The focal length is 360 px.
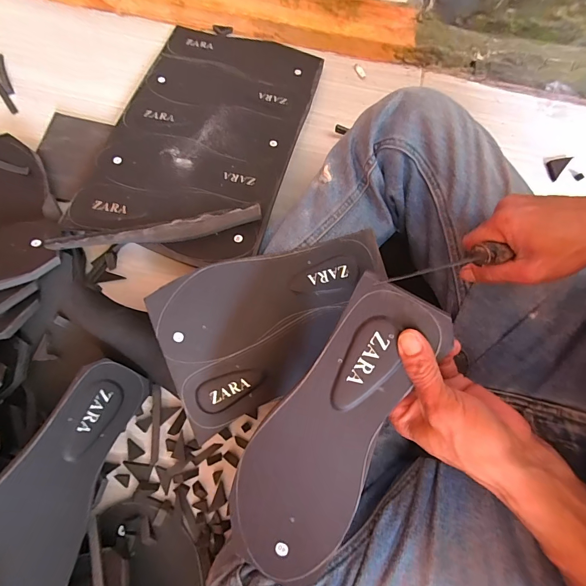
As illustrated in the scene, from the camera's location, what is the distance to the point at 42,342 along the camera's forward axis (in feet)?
1.45

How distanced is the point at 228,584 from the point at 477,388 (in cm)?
26.5

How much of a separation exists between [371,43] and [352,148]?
0.34 meters

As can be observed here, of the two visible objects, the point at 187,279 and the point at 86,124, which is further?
the point at 86,124

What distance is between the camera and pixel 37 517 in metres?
0.33

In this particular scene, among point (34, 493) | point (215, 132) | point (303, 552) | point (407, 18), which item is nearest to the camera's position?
point (303, 552)

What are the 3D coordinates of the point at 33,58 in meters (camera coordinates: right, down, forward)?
(-0.432, -0.390, 0.601)

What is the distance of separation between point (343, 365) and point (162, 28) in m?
0.68

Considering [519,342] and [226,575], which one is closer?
[226,575]

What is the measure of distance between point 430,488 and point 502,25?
708 millimetres

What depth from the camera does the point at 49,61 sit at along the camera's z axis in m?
0.60

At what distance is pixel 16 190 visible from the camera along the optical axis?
49.8 centimetres

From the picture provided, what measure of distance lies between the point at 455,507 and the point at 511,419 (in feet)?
0.42

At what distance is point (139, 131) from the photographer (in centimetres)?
52.7

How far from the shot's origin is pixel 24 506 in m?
0.33

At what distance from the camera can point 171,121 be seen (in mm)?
538

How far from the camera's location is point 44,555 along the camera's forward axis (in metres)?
0.33

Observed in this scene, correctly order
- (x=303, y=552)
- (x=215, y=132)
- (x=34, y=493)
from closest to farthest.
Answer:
(x=303, y=552) → (x=34, y=493) → (x=215, y=132)

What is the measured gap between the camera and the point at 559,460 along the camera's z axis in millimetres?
247

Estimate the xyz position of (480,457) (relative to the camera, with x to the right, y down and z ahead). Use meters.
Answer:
(0.122, 0.107, 0.235)

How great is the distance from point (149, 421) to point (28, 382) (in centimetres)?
14.6

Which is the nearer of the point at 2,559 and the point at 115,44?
the point at 2,559

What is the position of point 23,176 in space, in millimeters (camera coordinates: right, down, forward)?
(-380, -164, 509)
